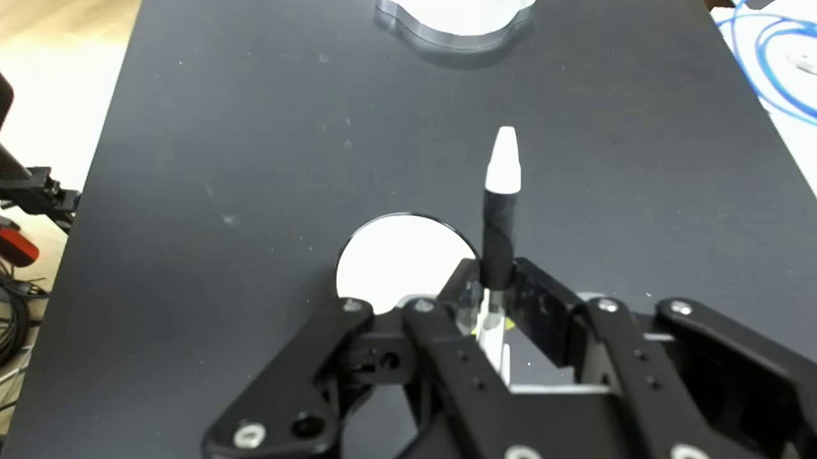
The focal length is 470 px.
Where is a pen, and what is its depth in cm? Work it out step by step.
Location: (503, 176)
Edges: (482, 253), (513, 255)
Size in pixels = sqrt((513 - 482)^2 + (255 - 253)^2) = 31 px
Real size ≈ 1.0 cm
Distance from the camera = focal length * real size / size in pixels = 470 * 1.0 / 31 = 15.2 cm
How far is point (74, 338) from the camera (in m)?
0.331
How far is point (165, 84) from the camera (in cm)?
45.3
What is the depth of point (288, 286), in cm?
36.8
